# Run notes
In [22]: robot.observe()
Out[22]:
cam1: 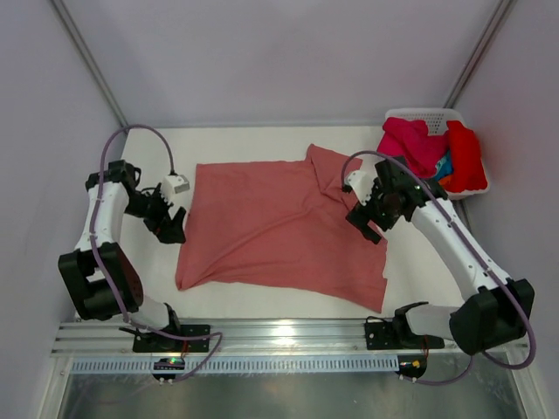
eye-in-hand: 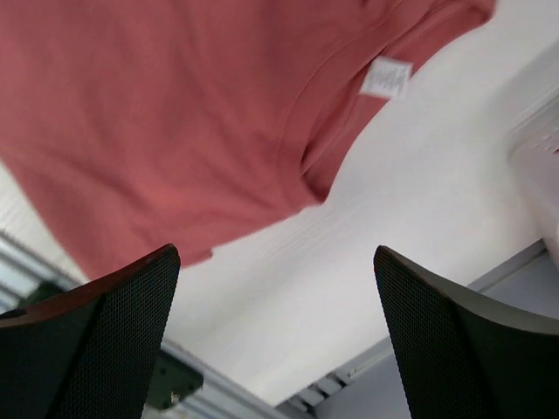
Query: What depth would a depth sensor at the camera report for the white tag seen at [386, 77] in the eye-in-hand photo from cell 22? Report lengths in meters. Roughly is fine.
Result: 0.25 meters
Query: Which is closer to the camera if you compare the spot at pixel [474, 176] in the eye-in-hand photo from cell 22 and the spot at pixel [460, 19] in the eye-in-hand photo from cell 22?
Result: the spot at pixel [460, 19] in the eye-in-hand photo from cell 22
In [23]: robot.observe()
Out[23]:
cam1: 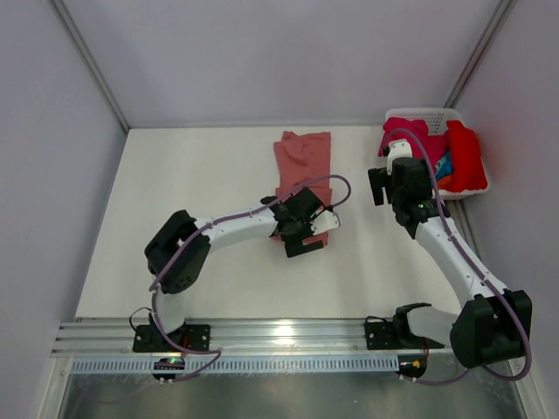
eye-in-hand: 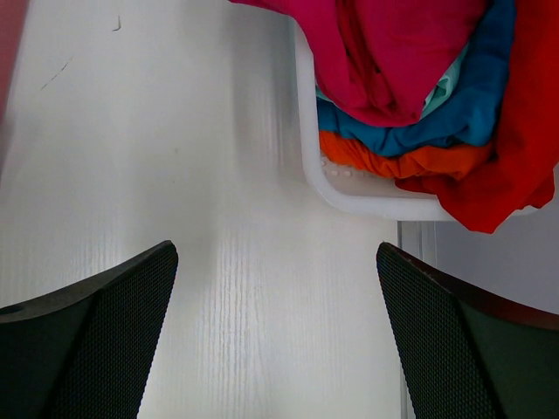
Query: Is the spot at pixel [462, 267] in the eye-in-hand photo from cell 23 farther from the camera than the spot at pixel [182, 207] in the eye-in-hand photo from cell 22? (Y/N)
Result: Y
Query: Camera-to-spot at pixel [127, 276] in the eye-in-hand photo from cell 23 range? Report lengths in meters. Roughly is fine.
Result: 0.10 meters
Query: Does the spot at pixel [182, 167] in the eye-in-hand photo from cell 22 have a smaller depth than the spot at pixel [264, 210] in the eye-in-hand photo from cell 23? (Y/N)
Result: Y
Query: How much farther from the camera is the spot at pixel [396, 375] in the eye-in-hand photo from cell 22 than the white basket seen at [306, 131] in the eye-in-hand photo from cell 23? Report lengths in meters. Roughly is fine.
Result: 0.23 meters
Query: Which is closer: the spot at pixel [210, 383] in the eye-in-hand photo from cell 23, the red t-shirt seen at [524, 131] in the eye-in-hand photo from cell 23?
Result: the red t-shirt seen at [524, 131] in the eye-in-hand photo from cell 23
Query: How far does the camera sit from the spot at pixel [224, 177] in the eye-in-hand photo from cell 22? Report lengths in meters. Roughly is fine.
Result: 0.28 meters
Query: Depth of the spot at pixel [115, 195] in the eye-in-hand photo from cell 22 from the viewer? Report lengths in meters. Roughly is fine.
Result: 0.27 meters
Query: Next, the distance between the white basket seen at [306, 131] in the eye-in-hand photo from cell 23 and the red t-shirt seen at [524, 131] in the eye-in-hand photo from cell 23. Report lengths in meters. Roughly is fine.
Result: 0.15 meters
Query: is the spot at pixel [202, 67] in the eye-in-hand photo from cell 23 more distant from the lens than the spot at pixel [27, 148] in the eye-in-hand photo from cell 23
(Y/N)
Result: Y
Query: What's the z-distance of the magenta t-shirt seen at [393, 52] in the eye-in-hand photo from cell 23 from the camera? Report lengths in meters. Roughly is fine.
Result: 0.25 meters
